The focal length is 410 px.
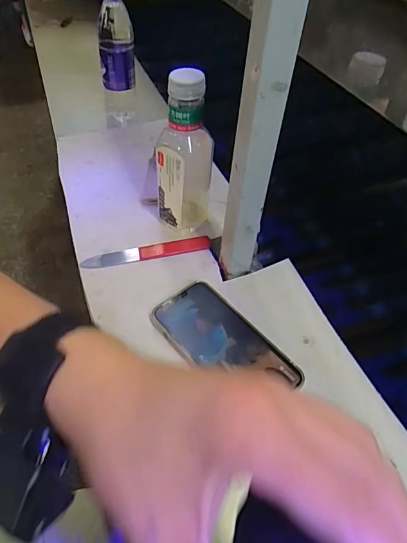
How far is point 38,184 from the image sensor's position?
1.829m

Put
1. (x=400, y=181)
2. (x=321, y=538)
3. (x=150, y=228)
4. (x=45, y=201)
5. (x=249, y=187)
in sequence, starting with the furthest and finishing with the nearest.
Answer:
(x=45, y=201), (x=400, y=181), (x=150, y=228), (x=249, y=187), (x=321, y=538)

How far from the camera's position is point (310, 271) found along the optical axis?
0.611 metres

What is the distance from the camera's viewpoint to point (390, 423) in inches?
16.02

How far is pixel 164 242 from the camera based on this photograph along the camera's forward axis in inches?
21.34

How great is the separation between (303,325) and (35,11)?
128.8cm

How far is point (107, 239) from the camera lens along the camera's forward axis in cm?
53.8

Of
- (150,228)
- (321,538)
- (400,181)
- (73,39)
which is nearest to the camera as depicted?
(321,538)

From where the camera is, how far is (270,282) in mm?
490

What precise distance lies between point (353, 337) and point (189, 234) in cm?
25.0

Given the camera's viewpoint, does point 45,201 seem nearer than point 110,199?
No

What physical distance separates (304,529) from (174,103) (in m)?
0.410

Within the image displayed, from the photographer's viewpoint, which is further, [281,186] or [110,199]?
[281,186]

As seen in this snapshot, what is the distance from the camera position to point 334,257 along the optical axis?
64.1 centimetres

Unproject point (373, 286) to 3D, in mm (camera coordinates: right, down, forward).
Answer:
(239, 18, 611)

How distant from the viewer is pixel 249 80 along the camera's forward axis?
1.122ft

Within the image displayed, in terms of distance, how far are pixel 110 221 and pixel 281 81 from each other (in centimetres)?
31.9

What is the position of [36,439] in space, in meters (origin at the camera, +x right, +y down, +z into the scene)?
(-0.082, 0.081, 0.199)

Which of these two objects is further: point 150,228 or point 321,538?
point 150,228

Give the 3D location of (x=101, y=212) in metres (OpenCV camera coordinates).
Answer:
(-0.151, -0.089, 0.585)

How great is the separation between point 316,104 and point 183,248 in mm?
579

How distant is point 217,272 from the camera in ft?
1.720

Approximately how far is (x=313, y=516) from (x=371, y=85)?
0.512m
